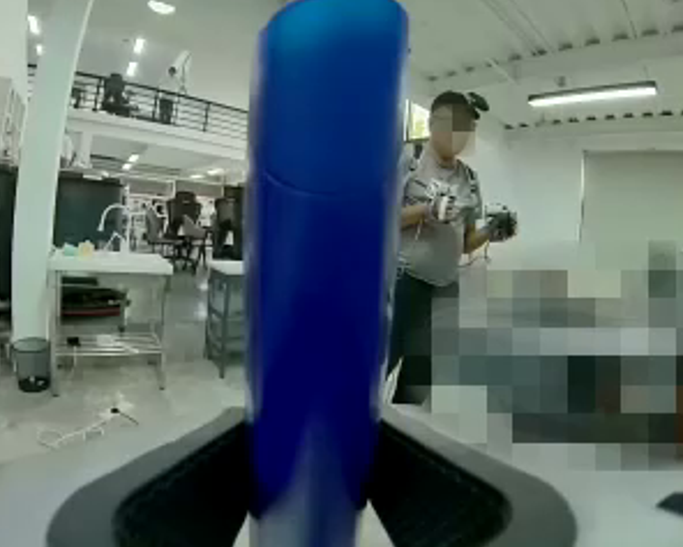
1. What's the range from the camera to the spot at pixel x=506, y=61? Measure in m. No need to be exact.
2.9
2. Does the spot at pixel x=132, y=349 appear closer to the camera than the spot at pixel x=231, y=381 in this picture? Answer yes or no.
Yes.
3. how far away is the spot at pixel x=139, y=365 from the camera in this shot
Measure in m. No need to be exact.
2.2
